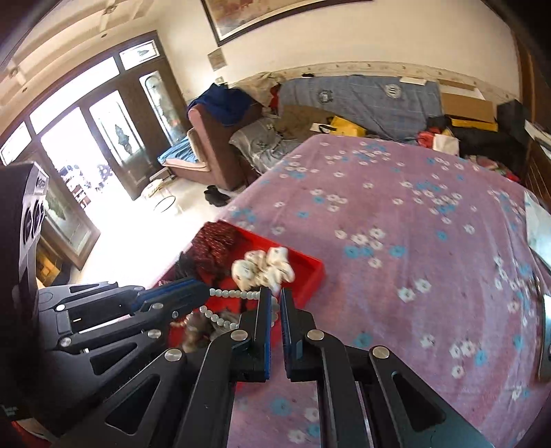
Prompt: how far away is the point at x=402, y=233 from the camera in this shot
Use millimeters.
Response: Close to 319 mm.

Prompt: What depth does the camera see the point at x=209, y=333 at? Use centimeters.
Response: I'd say 24.6 cm.

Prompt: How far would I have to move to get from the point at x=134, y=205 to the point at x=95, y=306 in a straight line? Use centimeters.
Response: About 344.9 cm apart.

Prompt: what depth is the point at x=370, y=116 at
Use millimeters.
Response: Depth: 1247 mm.

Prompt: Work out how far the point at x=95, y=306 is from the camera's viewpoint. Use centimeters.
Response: I'd say 9.7 cm.

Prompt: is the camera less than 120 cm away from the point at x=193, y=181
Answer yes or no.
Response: No

